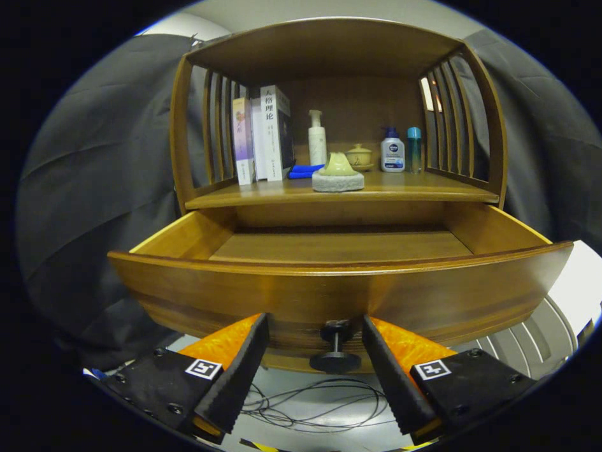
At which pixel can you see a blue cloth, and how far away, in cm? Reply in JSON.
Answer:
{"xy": [304, 169], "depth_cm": 44.4}

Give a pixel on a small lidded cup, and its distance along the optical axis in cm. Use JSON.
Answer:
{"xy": [359, 156], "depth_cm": 46.9}

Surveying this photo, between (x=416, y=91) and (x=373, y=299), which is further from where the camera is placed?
(x=416, y=91)

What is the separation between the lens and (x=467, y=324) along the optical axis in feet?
0.39

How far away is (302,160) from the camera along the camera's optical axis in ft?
1.91

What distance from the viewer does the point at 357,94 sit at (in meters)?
0.48

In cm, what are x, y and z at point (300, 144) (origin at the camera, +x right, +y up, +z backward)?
(-0.6, 27.4, -56.8)

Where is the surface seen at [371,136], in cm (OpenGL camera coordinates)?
(19.5, 29.9, -52.3)

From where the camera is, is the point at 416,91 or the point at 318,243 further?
the point at 416,91

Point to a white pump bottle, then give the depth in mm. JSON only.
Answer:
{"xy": [317, 138], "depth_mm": 462}

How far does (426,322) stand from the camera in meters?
0.12

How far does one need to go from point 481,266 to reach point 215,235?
0.41 meters

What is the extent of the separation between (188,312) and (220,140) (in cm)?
41.7

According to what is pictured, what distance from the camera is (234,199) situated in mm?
308

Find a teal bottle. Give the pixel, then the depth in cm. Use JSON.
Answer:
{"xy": [413, 148], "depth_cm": 43.9}

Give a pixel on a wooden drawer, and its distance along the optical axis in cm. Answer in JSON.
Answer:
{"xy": [342, 290], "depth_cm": 12.1}

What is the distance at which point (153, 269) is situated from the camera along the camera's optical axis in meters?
0.15

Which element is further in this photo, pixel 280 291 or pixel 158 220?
pixel 158 220

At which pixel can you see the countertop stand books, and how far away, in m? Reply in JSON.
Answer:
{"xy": [261, 134], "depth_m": 0.421}

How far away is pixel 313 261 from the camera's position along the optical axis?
0.32 metres

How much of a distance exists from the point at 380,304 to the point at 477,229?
0.29 meters

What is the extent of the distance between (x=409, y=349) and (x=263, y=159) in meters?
0.47

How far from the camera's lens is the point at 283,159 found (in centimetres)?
45.5
